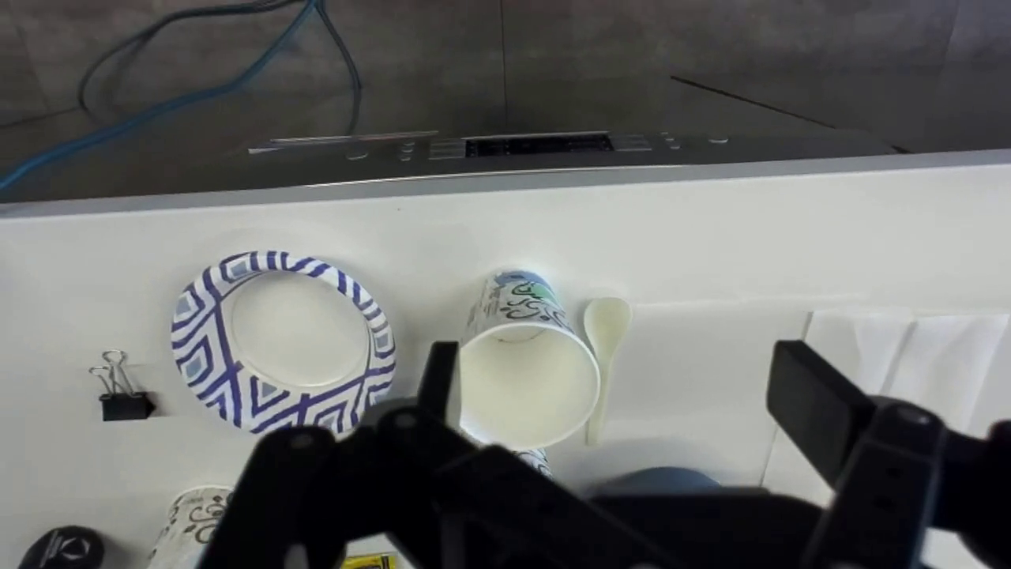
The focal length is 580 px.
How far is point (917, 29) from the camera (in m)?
1.204
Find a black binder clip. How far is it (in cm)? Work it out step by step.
Location: (128, 405)
Edges: (102, 365), (132, 419)
Span in pixels = √((132 − 102)² + (419 − 365)²) = 62 px
Actual span ≈ 4.7 cm
Distance = focal length × actual span ÷ span in pixels = 580 × 4.7 ÷ 62 = 44.0 cm
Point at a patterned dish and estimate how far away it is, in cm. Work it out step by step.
Location: (257, 401)
Edges: (171, 341), (393, 341)
Span in pixels = 393 − 171 = 222 px
Actual span ≈ 15.0 cm
Distance = focal length × actual span ÷ span in pixels = 580 × 15.0 ÷ 222 = 39.2 cm
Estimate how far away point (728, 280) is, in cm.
43.3
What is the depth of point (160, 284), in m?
0.414
